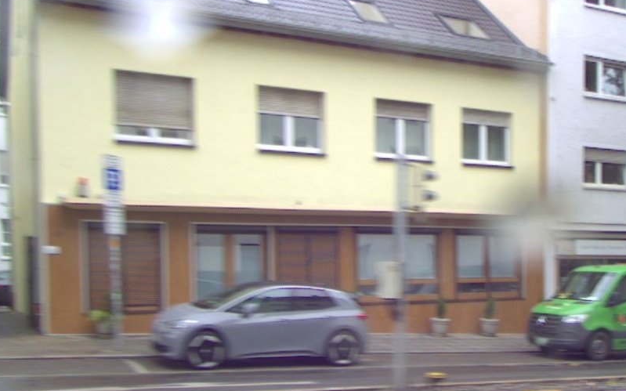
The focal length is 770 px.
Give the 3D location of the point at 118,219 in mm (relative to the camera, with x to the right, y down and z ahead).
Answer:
(-3816, 502, 15766)

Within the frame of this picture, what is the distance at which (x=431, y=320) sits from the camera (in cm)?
2063

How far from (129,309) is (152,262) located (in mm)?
1151

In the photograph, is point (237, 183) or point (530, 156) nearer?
point (237, 183)

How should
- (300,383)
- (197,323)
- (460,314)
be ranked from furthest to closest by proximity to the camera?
(460,314), (197,323), (300,383)

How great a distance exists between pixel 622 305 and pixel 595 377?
20.7 ft

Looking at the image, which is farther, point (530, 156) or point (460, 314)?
point (530, 156)

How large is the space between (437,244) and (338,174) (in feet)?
11.8

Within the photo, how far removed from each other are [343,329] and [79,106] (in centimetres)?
767

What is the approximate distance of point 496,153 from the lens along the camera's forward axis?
23267 millimetres

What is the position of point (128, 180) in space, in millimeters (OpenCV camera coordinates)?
(-4169, -285, 18213)

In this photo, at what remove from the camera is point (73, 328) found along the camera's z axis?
56.5ft

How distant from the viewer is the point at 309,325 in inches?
582

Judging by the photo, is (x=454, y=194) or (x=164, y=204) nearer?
(x=164, y=204)

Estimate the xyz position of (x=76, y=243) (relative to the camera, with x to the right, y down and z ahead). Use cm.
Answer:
(-517, 105, 1755)

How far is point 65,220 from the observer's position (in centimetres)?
1746

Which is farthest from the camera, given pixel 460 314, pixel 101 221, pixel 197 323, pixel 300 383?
pixel 460 314

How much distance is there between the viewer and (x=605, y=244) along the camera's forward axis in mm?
23808

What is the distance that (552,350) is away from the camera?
18025mm

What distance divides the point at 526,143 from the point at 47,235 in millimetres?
13628

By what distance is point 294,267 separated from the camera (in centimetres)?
1972

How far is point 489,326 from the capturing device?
21.4 metres

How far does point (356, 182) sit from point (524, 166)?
5757 millimetres
